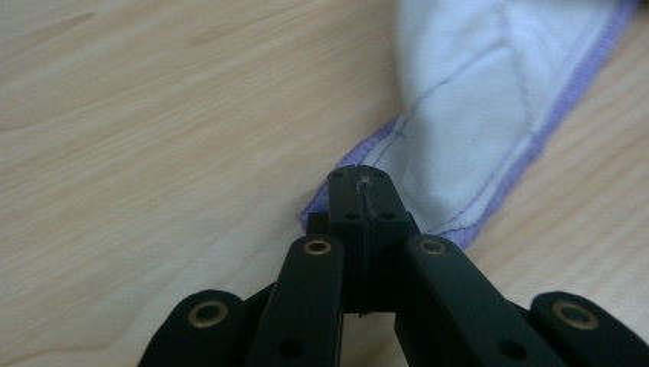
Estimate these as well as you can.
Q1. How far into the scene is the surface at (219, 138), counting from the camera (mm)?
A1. The camera is 132 mm from the surface at (219, 138).

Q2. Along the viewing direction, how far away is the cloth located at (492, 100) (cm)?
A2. Roughly 11 cm from the viewpoint.

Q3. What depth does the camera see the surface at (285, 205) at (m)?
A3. 0.12 m or so.

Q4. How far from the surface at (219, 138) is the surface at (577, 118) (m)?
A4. About 0.13 m, straight-line.

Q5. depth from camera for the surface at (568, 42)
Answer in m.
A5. I'd say 0.13 m.

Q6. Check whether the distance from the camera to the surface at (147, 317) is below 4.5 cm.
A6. nope

